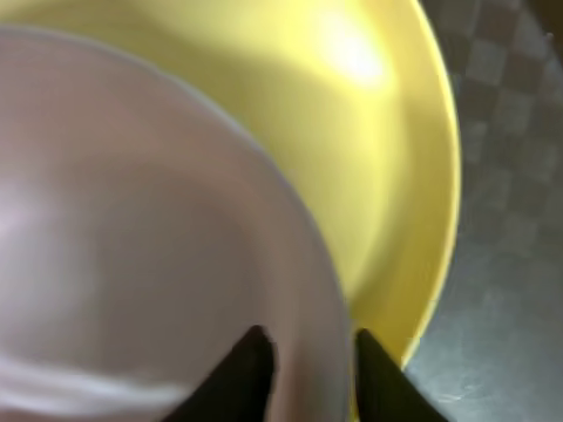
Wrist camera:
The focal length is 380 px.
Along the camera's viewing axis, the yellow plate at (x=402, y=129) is 10.6 centimetres out.
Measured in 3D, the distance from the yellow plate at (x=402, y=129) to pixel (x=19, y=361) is 12.4 centimetres.
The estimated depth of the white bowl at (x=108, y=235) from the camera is 10.8 centimetres.
